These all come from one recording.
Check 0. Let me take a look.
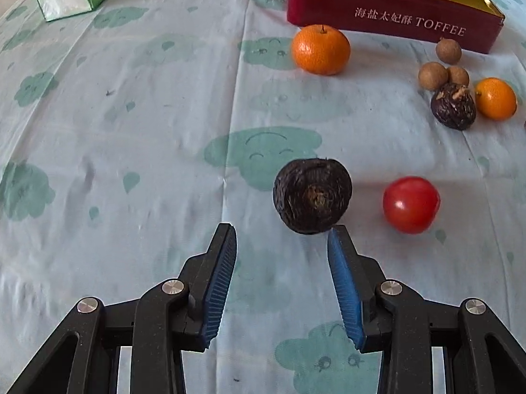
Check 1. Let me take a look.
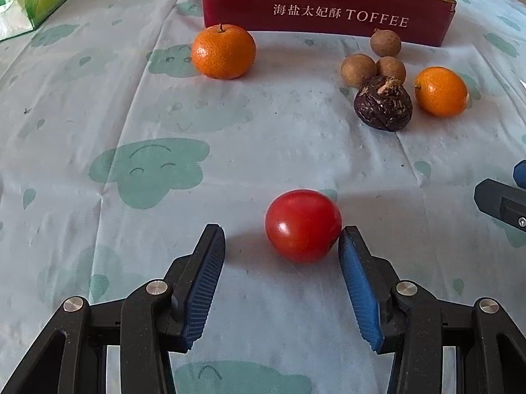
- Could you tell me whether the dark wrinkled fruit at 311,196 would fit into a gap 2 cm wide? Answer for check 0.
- nope
